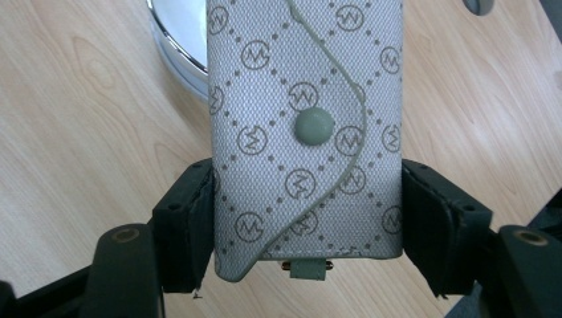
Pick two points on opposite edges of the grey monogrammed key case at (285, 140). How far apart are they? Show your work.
Physical span ≈ 5.4 cm
Edge pixels: (214, 140), (399, 140)
Span in pixels = 399 − 214 = 185 px
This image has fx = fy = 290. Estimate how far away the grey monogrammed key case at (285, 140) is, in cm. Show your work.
Depth = focal length × physical span ÷ span in pixels = 290 × 5.4 ÷ 185 = 8.5 cm
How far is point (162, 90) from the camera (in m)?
0.229
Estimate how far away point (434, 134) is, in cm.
29.9
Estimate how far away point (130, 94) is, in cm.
22.3
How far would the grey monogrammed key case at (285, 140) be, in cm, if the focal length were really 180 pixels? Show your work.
Depth = focal length × physical span ÷ span in pixels = 180 × 5.4 ÷ 185 = 5.3 cm
